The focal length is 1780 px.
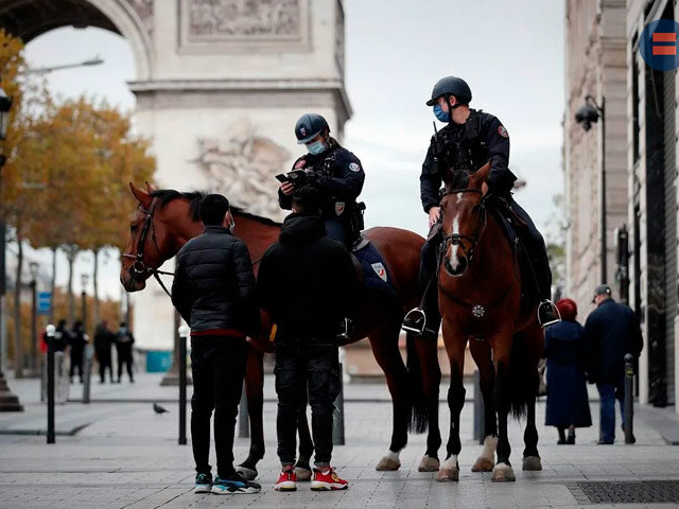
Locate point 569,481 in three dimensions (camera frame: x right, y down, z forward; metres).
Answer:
(1.66, 1.65, 12.91)

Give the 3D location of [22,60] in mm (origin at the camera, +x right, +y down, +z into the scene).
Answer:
(-8425, -5151, 47416)

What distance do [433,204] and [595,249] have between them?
118 feet

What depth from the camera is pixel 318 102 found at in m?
63.7

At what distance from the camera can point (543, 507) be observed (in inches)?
429

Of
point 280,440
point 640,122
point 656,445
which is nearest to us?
point 280,440

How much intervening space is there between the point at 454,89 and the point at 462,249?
6.16 feet

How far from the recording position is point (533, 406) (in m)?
14.5

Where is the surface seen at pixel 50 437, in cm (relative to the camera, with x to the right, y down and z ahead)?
(-359, 228, 2216)

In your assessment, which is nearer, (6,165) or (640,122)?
(640,122)

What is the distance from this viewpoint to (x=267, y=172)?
2542 inches

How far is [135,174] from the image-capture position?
2459 inches

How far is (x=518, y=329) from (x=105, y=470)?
12.8 ft

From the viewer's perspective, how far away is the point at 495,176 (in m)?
13.7

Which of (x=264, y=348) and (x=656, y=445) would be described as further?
(x=656, y=445)

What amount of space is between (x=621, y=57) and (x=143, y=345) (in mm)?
27236

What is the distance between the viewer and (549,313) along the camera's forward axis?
45.9 feet

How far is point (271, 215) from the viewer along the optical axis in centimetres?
6488

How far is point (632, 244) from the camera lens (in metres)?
34.8

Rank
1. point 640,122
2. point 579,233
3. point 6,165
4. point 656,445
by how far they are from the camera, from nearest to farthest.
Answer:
1. point 656,445
2. point 640,122
3. point 6,165
4. point 579,233

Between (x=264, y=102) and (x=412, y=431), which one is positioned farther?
(x=264, y=102)

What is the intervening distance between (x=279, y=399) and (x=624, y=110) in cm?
3204

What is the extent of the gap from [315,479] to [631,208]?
2336 cm
